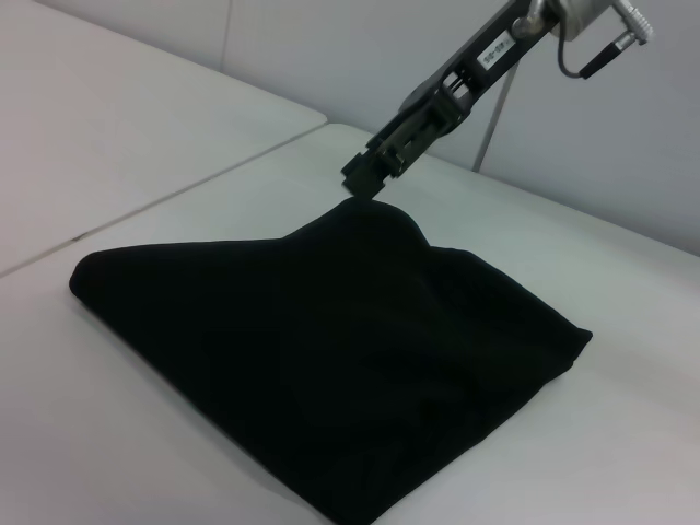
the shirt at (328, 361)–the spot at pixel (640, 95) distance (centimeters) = 53
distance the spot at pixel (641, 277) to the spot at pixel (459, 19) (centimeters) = 37
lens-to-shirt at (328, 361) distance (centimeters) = 44
